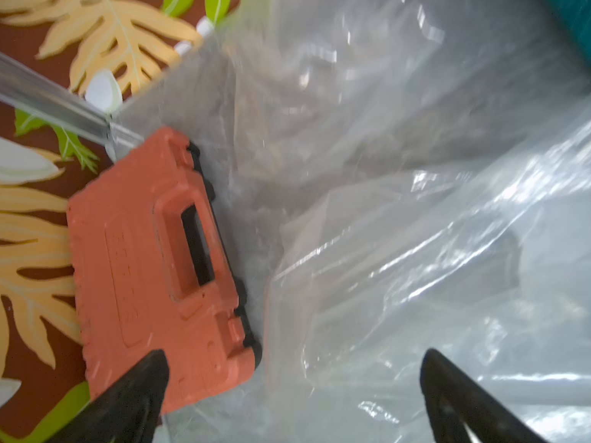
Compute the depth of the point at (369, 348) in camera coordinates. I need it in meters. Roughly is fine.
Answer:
0.24 meters
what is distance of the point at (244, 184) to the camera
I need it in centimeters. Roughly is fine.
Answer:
30 centimeters
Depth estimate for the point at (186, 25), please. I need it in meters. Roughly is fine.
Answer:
0.38 meters
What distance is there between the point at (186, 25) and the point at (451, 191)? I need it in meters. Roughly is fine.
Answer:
0.41 meters
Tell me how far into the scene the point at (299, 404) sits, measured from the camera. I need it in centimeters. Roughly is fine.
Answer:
25 centimeters
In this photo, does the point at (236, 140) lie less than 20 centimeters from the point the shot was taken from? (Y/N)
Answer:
N
